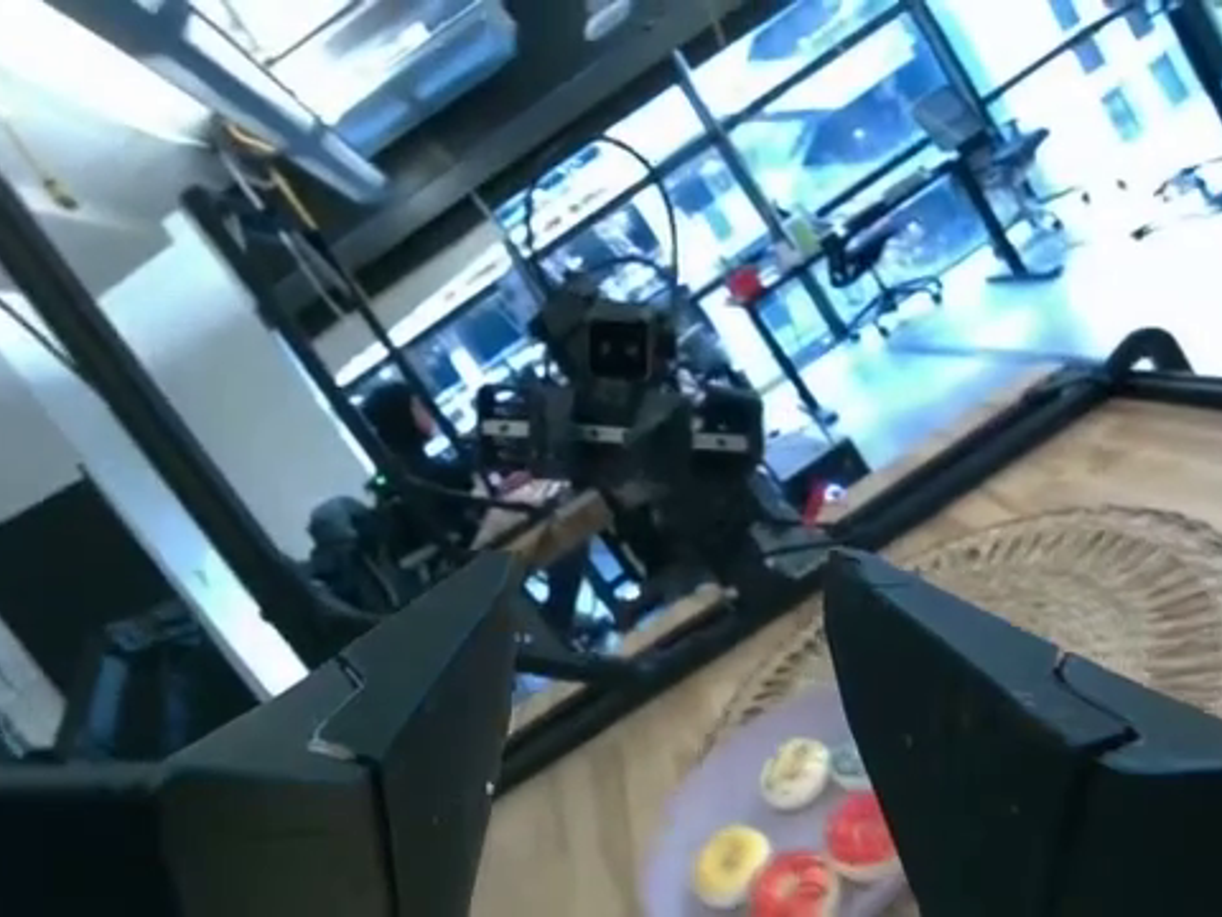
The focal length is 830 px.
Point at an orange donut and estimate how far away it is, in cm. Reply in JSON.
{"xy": [798, 882], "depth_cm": 42.1}
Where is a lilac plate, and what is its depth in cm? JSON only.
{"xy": [719, 801], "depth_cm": 53.7}
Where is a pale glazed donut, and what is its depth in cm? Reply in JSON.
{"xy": [798, 765], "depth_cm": 50.5}
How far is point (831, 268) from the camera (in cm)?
433.9
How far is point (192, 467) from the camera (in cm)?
70.6
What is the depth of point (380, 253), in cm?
440.0
